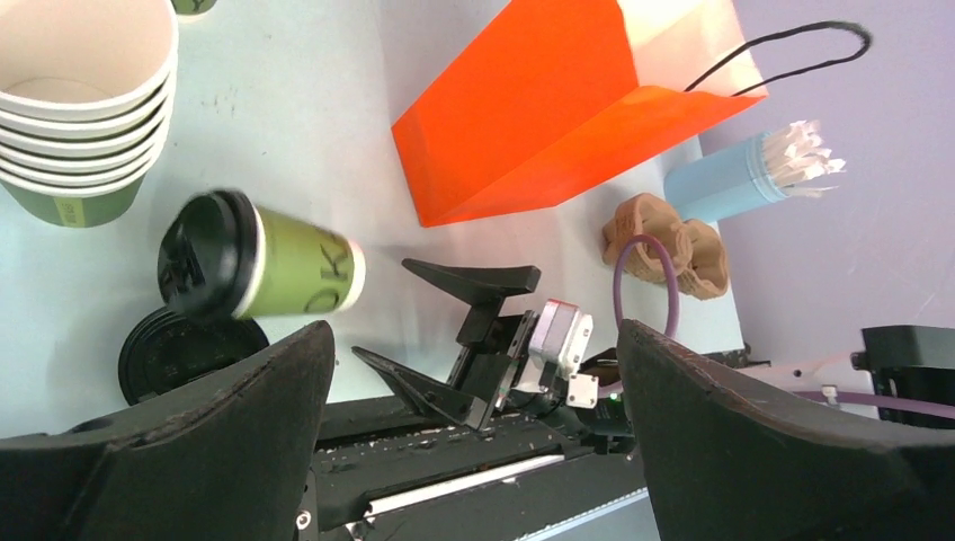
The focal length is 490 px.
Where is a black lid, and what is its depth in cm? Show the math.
Location: (207, 248)
Opposite edges: (199, 318), (213, 192)
Size in the image = sqrt((213 - 199)^2 + (318 - 192)^2) = 127 px
True size ≈ 7.8 cm
Distance = focal length * true size / size in the image = 490 * 7.8 / 127 = 30.1 cm
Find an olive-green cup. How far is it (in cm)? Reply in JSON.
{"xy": [85, 207], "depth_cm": 27.9}
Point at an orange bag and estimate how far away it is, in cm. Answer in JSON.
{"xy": [559, 104], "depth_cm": 33.6}
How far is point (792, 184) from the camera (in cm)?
66.8
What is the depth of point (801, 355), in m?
0.84
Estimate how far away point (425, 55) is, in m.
0.55
